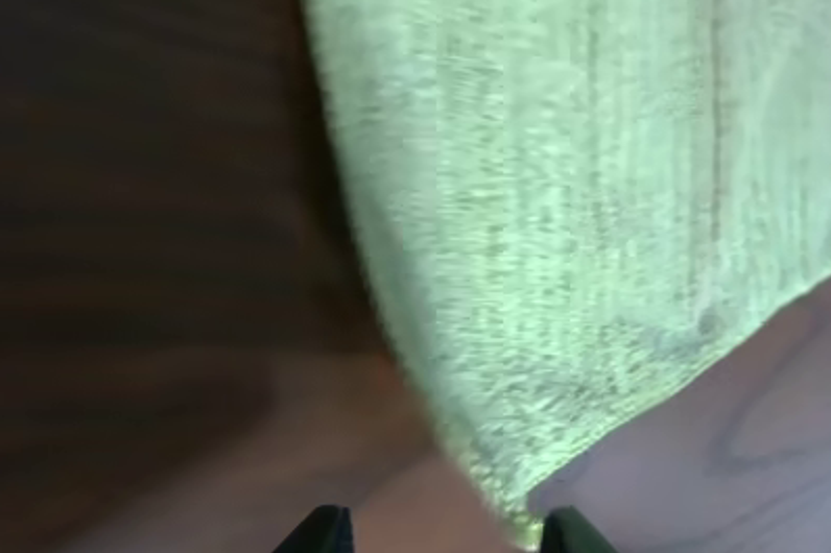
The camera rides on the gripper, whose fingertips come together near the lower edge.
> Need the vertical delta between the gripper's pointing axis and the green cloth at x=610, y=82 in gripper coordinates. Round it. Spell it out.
five centimetres up
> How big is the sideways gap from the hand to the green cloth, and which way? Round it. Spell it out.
four centimetres to the right
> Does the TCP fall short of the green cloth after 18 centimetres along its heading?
no
